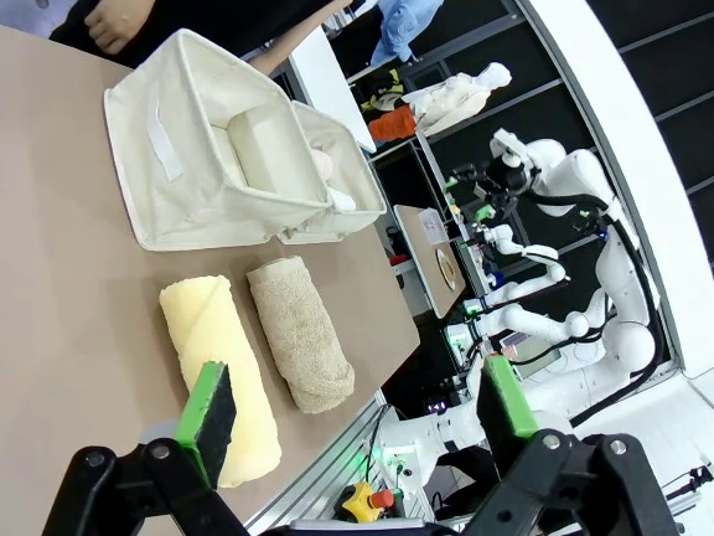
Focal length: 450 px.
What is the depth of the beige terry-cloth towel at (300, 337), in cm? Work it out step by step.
Physical size: about 20.4 cm
Endpoints: (268, 264), (332, 407)
Size in the image = sqrt((332 - 268)^2 + (407 - 264)^2) = 157 px
Distance from the camera = focal length * physical size / size in the image = 450 * 20.4 / 157 = 58.5 cm
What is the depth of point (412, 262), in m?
2.26
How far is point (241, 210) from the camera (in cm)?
50.0
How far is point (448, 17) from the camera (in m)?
4.04
